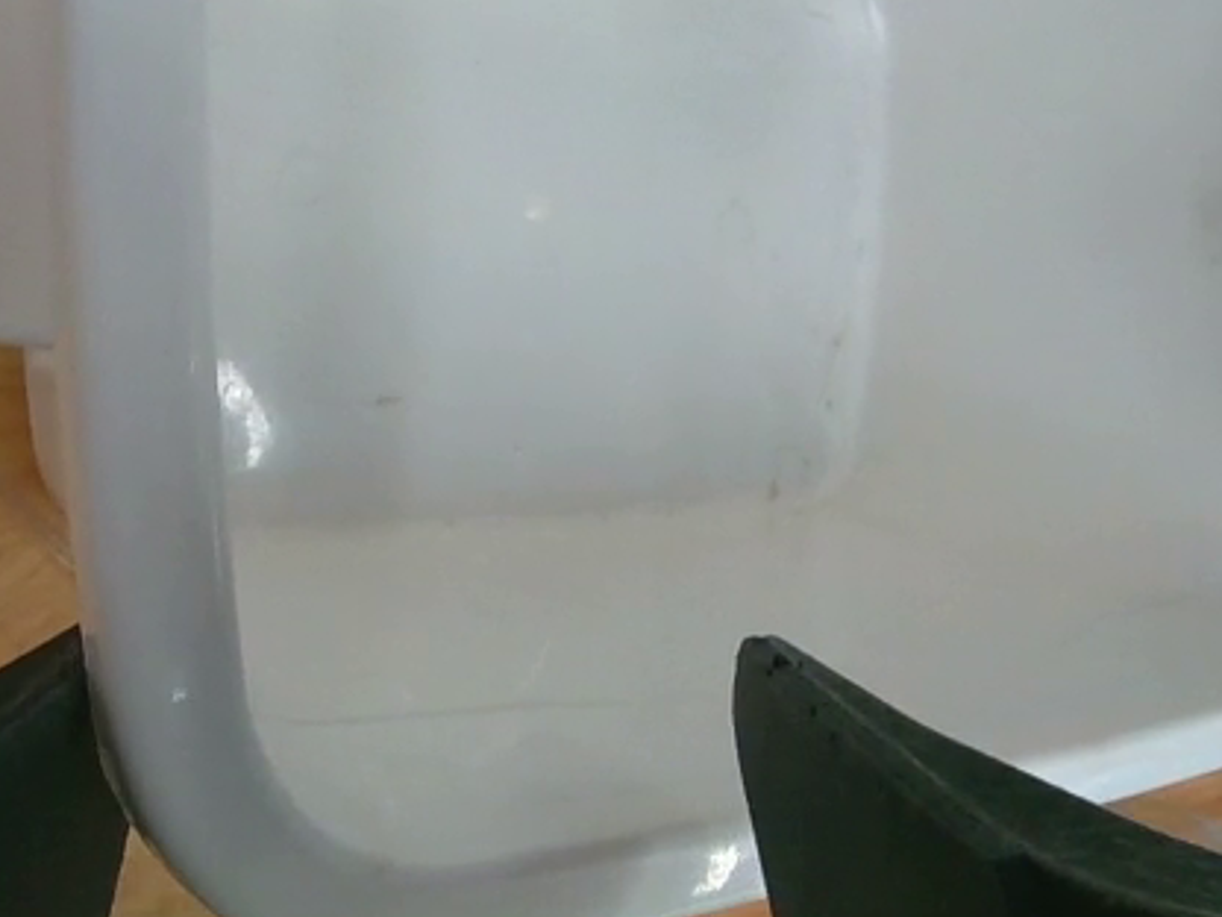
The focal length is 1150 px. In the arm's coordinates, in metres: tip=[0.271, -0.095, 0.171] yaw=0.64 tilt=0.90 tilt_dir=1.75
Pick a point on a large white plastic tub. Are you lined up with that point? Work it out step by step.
Large white plastic tub: pixel (738, 198)
Where the gripper would land if lowered vertically: (134, 514)
Offset right in the picture ≈ 0.192 m
Offset up in the picture ≈ 0.097 m
Picture right, in the arm's axes = (cos(yaw), sin(yaw)) = (cos(0.64), sin(0.64)) = (0.802, 0.597)
Picture up, in the arm's axes = (-sin(yaw), cos(yaw)) = (-0.597, 0.802)
Move = offset right × picture right + offset up × picture up = 0.192 × (0.802, 0.597) + 0.097 × (-0.597, 0.802) = (0.096, 0.192) m
Goal = tip + move = (0.271, -0.095) + (0.096, 0.192) = (0.367, 0.097) m
Distance to move = √(0.096² + 0.192²) = 0.215 m
Lined up (within 0.02 m)? 0.215 ≥ 0.02, so no
